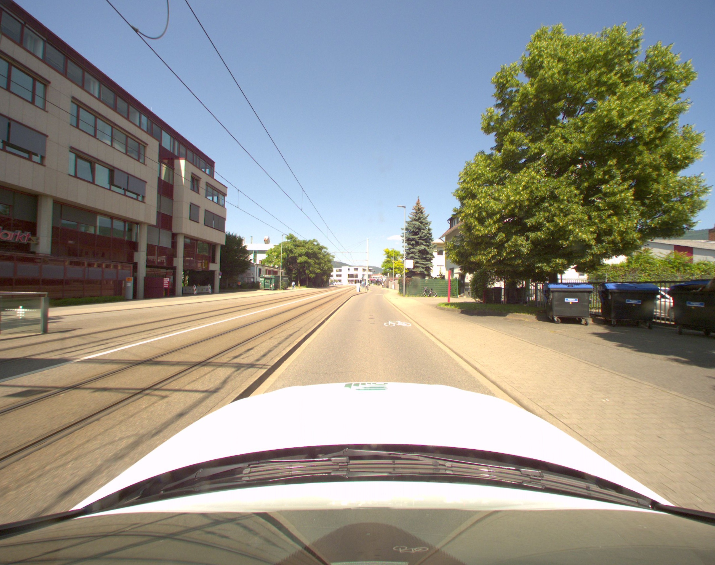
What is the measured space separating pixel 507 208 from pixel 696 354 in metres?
5.82

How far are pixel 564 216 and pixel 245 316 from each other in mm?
12171

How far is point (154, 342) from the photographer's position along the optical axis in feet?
19.6

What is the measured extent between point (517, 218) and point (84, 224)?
29.7 metres

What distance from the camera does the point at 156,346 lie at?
568 cm

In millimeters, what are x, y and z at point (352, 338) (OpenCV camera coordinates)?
(-283, 1573, 7339)

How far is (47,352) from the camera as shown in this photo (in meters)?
5.10

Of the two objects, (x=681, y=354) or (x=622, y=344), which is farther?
(x=622, y=344)

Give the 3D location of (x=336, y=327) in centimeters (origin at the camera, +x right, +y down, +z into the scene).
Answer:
(-92, 159, 933)

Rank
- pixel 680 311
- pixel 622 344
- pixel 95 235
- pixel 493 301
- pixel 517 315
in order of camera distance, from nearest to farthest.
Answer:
pixel 622 344
pixel 680 311
pixel 517 315
pixel 493 301
pixel 95 235

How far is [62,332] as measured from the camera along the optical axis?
7.12 metres

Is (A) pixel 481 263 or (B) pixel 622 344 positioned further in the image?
(A) pixel 481 263

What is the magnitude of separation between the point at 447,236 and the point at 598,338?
93.5 feet

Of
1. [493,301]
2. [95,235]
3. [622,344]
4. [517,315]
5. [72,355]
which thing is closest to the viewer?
[72,355]

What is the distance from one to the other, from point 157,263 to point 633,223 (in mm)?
36274

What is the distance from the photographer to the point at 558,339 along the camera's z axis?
21.0 ft

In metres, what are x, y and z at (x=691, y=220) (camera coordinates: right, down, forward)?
(10.09, -1.83, 8.21)

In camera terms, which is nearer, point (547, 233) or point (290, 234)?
point (547, 233)

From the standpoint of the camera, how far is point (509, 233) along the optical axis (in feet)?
32.1

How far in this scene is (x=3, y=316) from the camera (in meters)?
6.05

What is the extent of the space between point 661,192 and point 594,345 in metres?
6.26

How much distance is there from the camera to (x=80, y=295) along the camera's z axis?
62.0ft

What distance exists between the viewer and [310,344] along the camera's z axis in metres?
6.72
